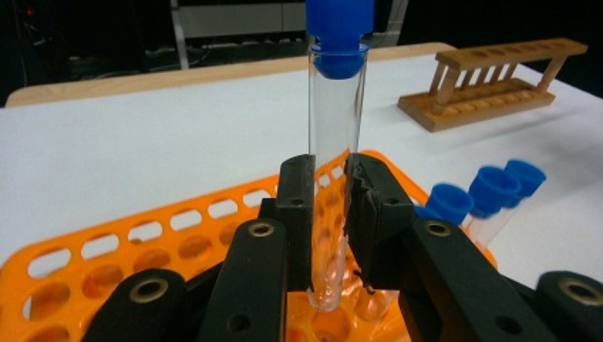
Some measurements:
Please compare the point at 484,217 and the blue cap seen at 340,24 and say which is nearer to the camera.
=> The blue cap seen at 340,24.
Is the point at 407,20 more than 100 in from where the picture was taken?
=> No.
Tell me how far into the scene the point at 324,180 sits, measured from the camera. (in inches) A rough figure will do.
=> Approximately 3 in.
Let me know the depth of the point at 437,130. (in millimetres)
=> Approximately 372 mm.
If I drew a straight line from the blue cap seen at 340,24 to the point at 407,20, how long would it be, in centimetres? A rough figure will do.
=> Approximately 167 cm.
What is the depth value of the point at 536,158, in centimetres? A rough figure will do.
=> Approximately 35 cm.
